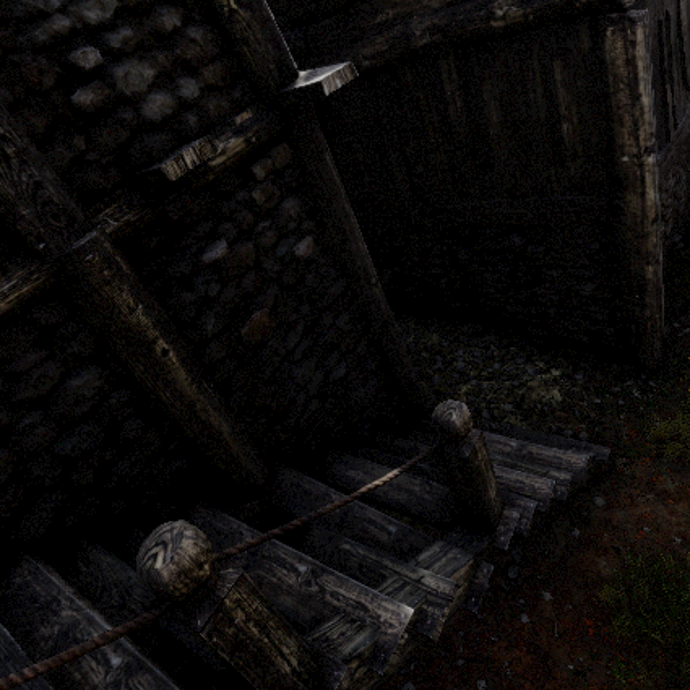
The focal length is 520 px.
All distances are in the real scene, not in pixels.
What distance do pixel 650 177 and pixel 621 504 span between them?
3940 mm

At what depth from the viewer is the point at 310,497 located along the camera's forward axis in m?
4.84

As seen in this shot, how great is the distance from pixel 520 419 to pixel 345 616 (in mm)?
4910

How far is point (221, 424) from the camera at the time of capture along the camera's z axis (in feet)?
14.8

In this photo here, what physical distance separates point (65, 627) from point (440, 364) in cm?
645

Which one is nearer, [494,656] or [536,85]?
[494,656]

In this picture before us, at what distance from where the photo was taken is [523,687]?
4.97 m

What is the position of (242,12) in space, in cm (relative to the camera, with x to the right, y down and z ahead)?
(-82, -270, 432)

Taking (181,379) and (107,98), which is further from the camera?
(181,379)

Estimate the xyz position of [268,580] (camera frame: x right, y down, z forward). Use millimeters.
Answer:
(-521, 1636, 3600)

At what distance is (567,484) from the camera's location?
538 centimetres

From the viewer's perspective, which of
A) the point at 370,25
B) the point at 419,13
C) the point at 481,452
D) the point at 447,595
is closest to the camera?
the point at 447,595

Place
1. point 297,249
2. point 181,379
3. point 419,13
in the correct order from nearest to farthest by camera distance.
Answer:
point 181,379, point 297,249, point 419,13

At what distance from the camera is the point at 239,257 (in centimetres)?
466

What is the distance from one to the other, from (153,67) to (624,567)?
6566 mm

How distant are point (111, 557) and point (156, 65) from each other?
3582mm

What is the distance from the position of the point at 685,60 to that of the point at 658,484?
6261mm

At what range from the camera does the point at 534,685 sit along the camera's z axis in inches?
195

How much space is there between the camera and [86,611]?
2.95m

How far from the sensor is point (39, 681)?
2.41m

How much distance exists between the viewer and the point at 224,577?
220 cm

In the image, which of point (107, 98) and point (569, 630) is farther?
point (569, 630)

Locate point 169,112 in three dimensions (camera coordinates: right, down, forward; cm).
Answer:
(-134, -178, 411)
